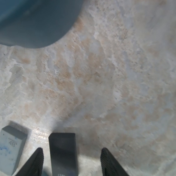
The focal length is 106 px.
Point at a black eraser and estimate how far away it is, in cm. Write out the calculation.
Position in the image: (62, 143)
Edges: (50, 159), (77, 157)
Size in the image = sqrt((77 - 50)^2 + (159 - 157)^2) = 27 px
Physical size ≈ 2.6 cm
Distance = focal length * physical size / size in the image = 106 * 2.6 / 27 = 10.2 cm
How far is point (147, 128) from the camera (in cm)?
9.1
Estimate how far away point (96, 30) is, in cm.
8.7
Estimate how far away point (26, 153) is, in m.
0.116
